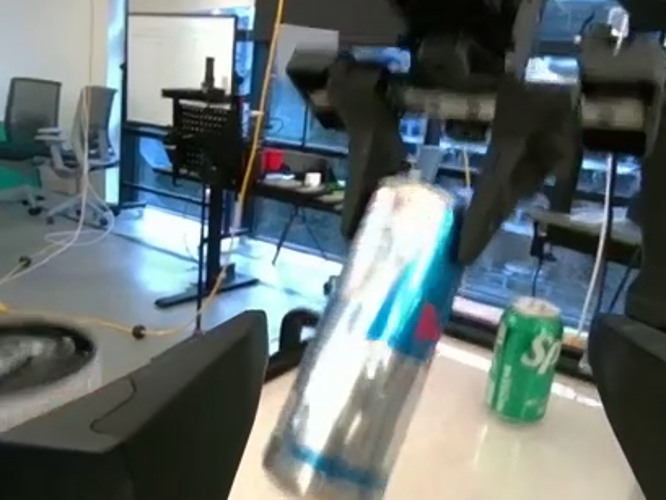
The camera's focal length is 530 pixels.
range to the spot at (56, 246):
3.7 meters.
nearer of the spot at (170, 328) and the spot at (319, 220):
The spot at (170, 328).
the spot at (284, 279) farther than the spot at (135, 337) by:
1.0 meters.
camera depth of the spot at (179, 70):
3.7 meters.
